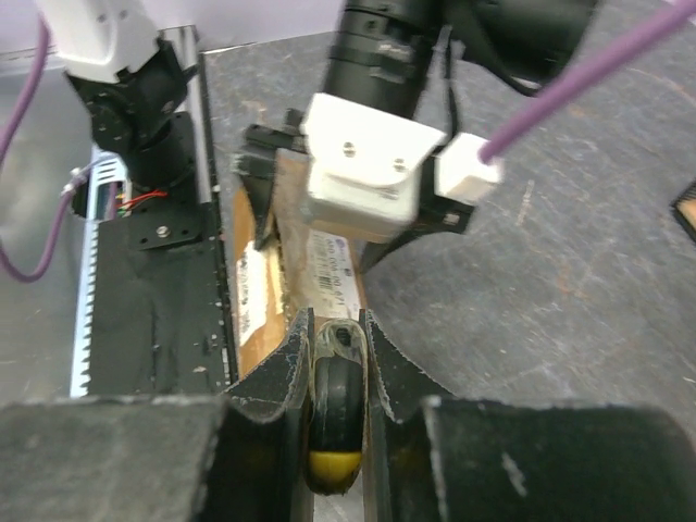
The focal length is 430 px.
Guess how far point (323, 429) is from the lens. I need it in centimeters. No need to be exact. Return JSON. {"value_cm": 9}
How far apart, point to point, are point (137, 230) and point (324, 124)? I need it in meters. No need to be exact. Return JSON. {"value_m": 0.33}
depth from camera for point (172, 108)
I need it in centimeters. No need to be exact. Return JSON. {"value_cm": 38}
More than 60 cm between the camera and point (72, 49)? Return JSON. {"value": false}
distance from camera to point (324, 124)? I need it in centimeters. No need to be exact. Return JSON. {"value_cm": 16}
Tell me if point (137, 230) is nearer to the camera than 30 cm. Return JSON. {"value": false}
